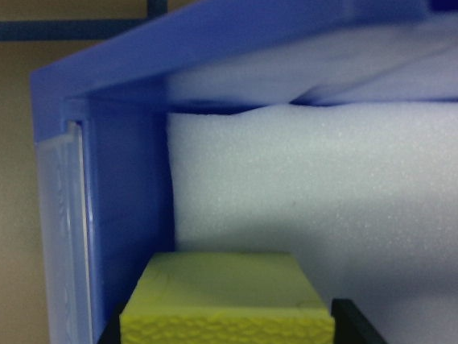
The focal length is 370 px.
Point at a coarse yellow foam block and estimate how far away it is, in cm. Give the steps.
Location: (203, 312)
Edge pixels: (122, 312), (328, 312)
Size in the image = 328 - 122 = 206 px
True size ~ 6.1 cm
Depth = focal length * true size / size in the image = 370 * 6.1 / 206 = 11.0 cm
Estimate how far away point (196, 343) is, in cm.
11.0
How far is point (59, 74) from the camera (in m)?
0.125
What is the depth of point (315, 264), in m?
0.170
